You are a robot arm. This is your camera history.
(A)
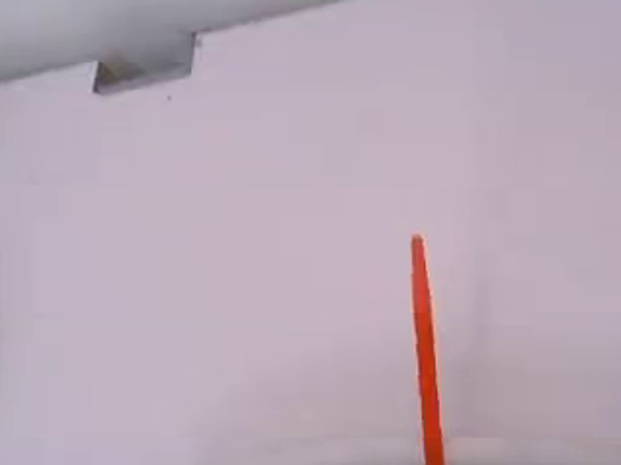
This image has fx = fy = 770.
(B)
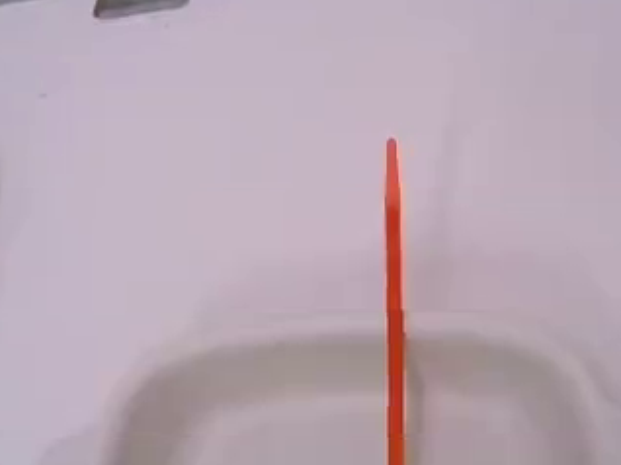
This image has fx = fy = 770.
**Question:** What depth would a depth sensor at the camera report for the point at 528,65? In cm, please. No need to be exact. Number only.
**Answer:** 39

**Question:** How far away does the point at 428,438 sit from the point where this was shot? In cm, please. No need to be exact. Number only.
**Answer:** 30

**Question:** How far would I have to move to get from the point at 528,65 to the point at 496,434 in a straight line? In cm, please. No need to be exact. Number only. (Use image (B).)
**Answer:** 19

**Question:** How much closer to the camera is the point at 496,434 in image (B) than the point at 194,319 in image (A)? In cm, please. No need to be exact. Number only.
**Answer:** 6

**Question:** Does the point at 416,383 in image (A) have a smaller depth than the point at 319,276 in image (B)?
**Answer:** yes

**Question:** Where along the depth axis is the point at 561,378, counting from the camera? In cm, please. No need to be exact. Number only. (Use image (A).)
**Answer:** 28

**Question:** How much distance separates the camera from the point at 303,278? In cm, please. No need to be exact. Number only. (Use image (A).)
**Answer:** 35

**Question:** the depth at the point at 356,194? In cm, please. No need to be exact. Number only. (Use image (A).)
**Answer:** 36

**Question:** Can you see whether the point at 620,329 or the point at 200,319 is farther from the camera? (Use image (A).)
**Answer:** point at 200,319

